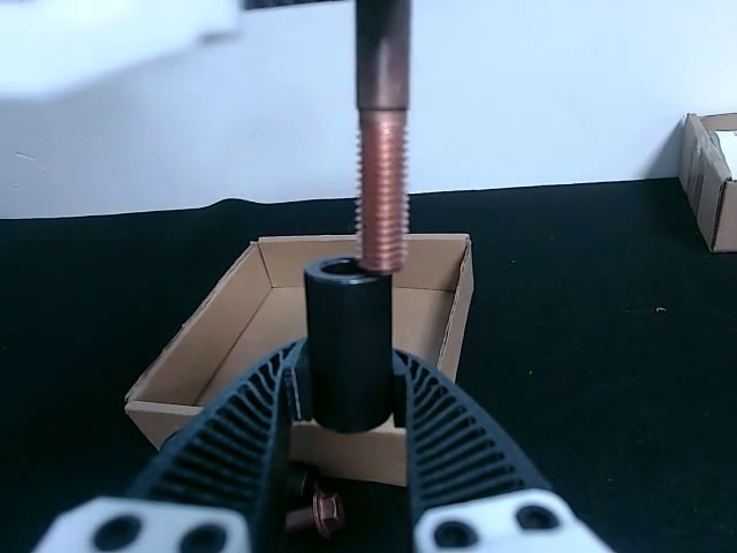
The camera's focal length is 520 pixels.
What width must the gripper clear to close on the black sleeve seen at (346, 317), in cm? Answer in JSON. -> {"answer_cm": 1.9}
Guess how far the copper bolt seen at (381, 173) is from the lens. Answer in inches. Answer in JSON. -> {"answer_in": 3.7}
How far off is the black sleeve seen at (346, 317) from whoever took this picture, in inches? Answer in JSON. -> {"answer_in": 4.4}
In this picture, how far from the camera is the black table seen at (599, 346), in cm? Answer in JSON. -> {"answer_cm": 29.2}
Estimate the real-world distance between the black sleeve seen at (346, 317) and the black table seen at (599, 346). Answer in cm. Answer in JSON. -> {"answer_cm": 22.5}
